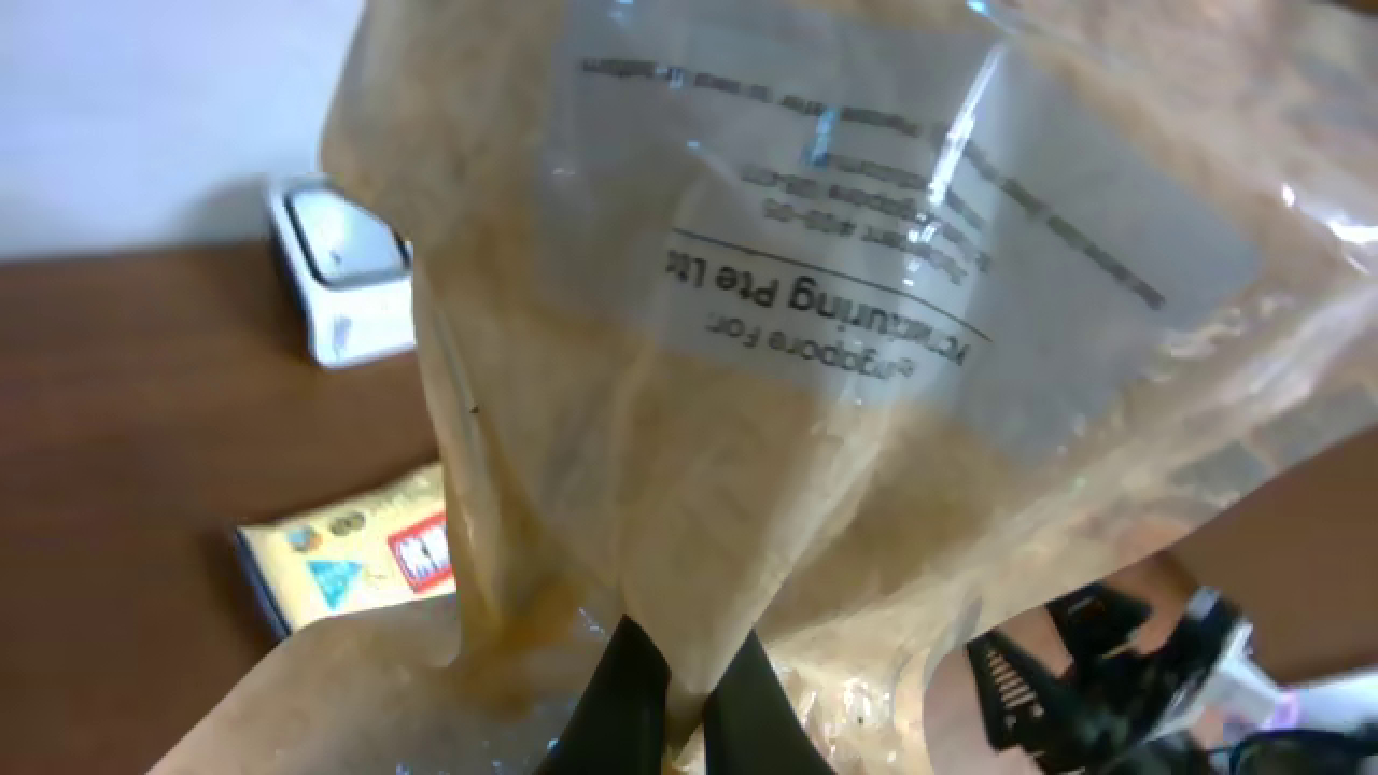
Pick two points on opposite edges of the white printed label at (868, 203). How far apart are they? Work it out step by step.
True size ~ 10.2 cm
Edge pixels: (555, 105), (1210, 310)
Size in pixels = sqrt((1210 - 555)**2 + (310 - 105)**2) = 686 px
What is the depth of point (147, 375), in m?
0.466
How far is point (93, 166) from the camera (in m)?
0.459
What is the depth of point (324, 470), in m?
0.483
